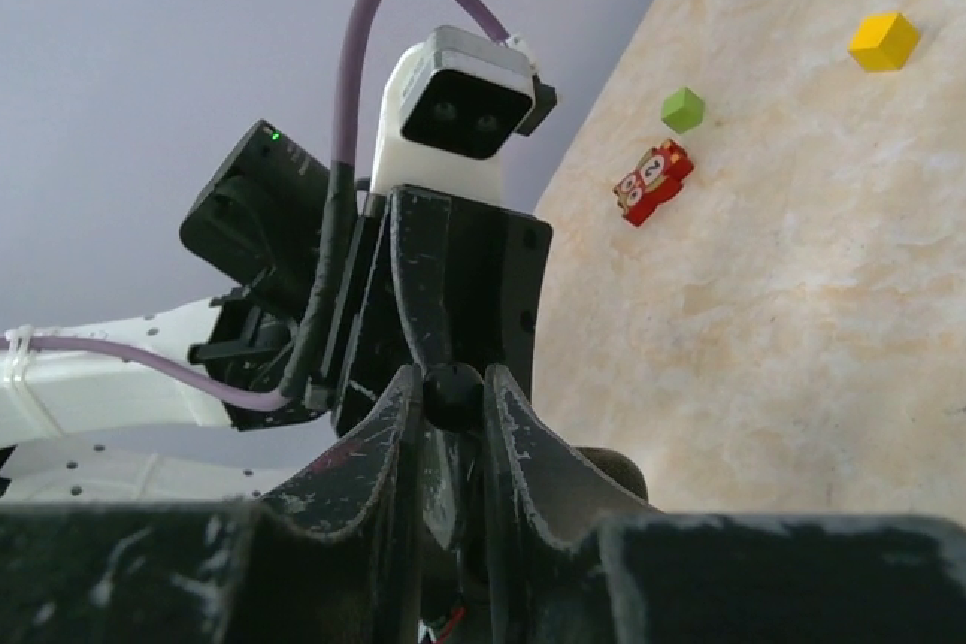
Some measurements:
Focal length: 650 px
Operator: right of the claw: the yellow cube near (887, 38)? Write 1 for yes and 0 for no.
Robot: 1
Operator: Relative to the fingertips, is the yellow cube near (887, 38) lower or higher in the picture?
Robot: higher
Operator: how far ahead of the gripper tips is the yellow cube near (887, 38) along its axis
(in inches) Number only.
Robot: 11.6
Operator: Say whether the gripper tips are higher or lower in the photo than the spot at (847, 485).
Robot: higher
